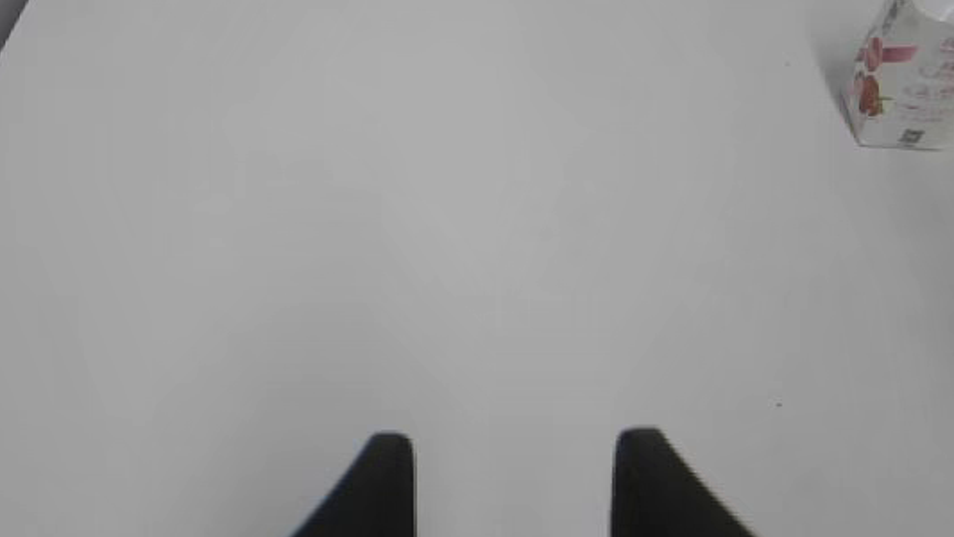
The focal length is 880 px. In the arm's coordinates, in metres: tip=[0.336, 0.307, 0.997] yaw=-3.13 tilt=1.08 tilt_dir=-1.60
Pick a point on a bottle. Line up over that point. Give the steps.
Bottle: pixel (926, 56)
Going straight down, the gripper lands: below the picture
Gap right in the picture ≈ 0.223 m
Gap up in the picture ≈ 0.311 m
Picture right, in the arm's axes = (cos(yaw), sin(yaw)) = (cos(-3.13), sin(-3.13)) = (-1.000, -0.012)
Picture up, in the arm's axes = (-sin(yaw), cos(yaw)) = (0.012, -1.000)
Move = gap right * picture right + gap up * picture up = 0.223 * (-1.000, -0.012) + 0.311 * (0.012, -1.000) = (-0.219, -0.314) m
Goal = tip + move = (0.336, 0.307) + (-0.219, -0.314) = (0.117, -0.007) m
Length of the move = sqrt((-0.219)^2 + (-0.314)^2) = 0.383 m
Lined up to begin with (within 0.02 m)? 0.383 >= 0.02, so no
